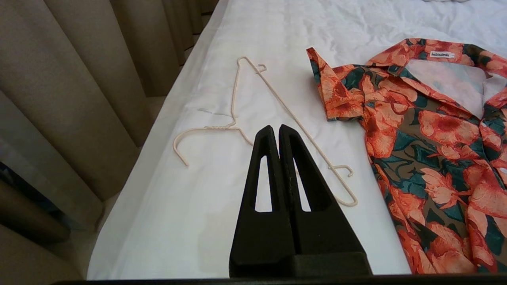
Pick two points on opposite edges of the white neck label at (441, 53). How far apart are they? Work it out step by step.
True span ≈ 6.1 cm
Edges: (429, 53), (454, 55)
Span in the image = √((454 − 429)² + (55 − 53)²) = 25 px
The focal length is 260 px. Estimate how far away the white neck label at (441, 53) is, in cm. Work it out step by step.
Distance = focal length × true span ÷ span in the image = 260 × 6.1 ÷ 25 = 63.4 cm
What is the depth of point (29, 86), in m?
0.56
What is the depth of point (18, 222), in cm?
64.8
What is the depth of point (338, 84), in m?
0.48
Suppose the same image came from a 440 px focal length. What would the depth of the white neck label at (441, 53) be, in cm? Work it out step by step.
Distance = focal length × true span ÷ span in the image = 440 × 6.1 ÷ 25 = 107.4 cm
